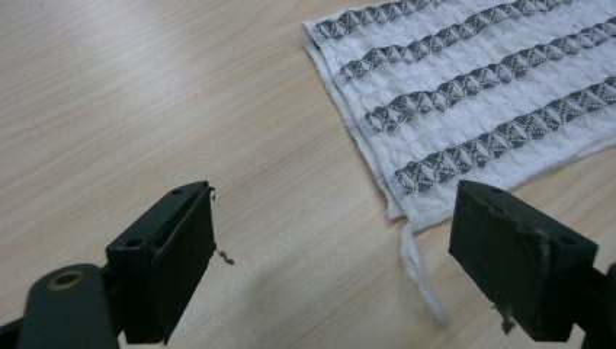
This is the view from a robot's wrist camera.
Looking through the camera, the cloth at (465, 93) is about 6.3 inches away.
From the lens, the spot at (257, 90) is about 6.9 inches away.
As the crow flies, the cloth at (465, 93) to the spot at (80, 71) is 9.1 inches.
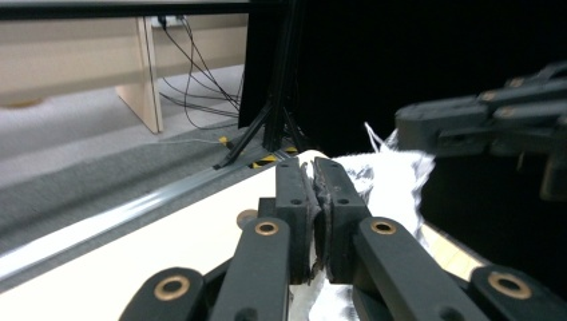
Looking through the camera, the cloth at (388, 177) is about 5.6 inches away.
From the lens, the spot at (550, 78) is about 6.1 inches away.
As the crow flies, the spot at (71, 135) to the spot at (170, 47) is 28.6 inches.
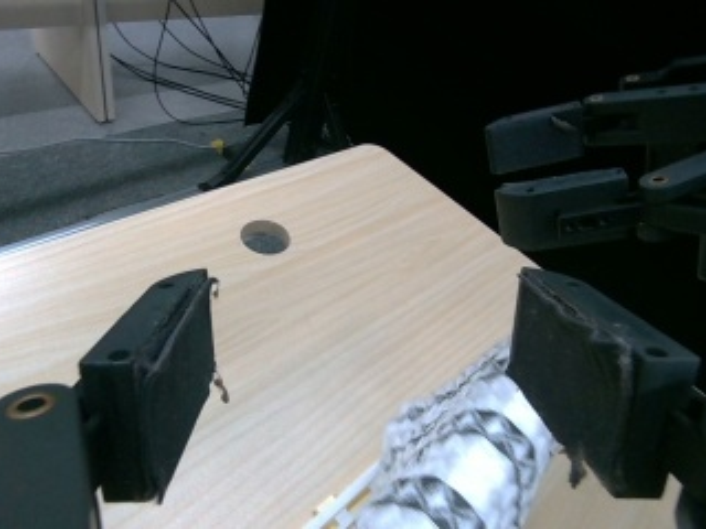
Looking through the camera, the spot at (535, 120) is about 8.6 inches away.
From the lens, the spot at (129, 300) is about 14.9 inches away.
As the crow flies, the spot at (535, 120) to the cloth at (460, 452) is 5.9 inches.
